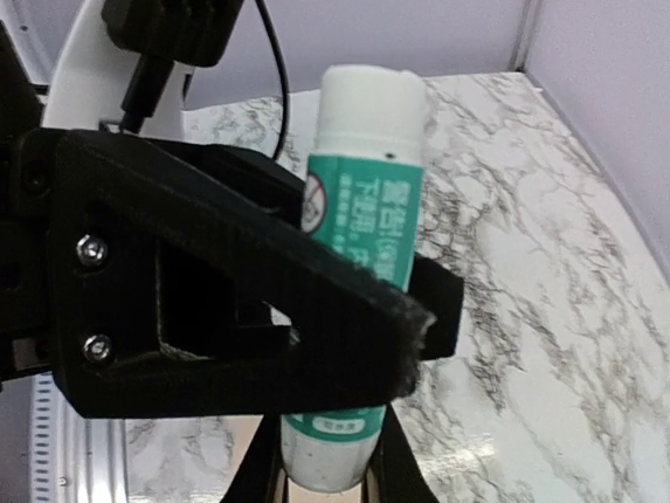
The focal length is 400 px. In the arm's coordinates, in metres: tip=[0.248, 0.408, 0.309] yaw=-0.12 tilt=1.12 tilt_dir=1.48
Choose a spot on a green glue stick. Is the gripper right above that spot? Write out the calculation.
Green glue stick: pixel (364, 181)
Where the gripper would land: (313, 425)
Gap right in the image ≈ 0.010 m
Gap up in the image ≈ 0.022 m
Image right, in the arm's axes = (cos(yaw), sin(yaw)) = (cos(-0.12), sin(-0.12)) = (0.993, -0.120)
Image up, in the arm's axes = (-sin(yaw), cos(yaw)) = (0.120, 0.993)
Move = gap right · image right + gap up · image up = 0.010 · (0.993, -0.120) + 0.022 · (0.120, 0.993) = (0.013, 0.021) m
Goal = tip + move = (0.248, 0.408) + (0.013, 0.021) = (0.261, 0.429) m
Length of the move = √(0.013² + 0.021²) = 0.025 m
Lined up (within 0.02 m)? 0.025 ≥ 0.02, so no
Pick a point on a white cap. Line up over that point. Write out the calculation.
White cap: pixel (372, 107)
Where the gripper would land: (313, 425)
Gap right in the image ≈ 0.012 m
Gap up in the image ≈ 0.031 m
Image right, in the arm's axes = (cos(yaw), sin(yaw)) = (cos(-0.12), sin(-0.12)) = (0.993, -0.120)
Image up, in the arm's axes = (-sin(yaw), cos(yaw)) = (0.120, 0.993)
Move = gap right · image right + gap up · image up = 0.012 · (0.993, -0.120) + 0.031 · (0.120, 0.993) = (0.016, 0.029) m
Goal = tip + move = (0.248, 0.408) + (0.016, 0.029) = (0.264, 0.437) m
Length of the move = √(0.016² + 0.029²) = 0.033 m
Lined up before moving (within 0.02 m)? 0.033 ≥ 0.02, so no
